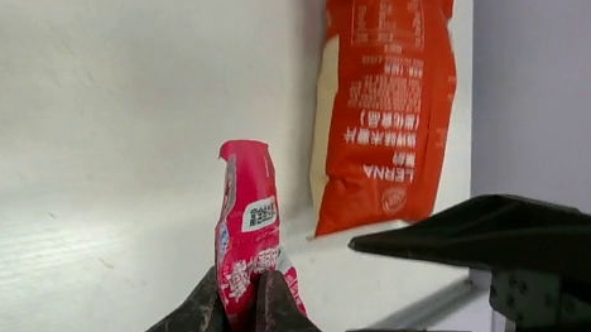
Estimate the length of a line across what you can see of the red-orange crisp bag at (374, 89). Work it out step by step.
Actual span ≈ 13.2 cm
Endpoints: (317, 84), (453, 97)
Span in the image = √((453 − 317)² + (97 − 84)²) = 137 px
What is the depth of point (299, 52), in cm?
46.8
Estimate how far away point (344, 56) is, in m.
0.437
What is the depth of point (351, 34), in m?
0.429
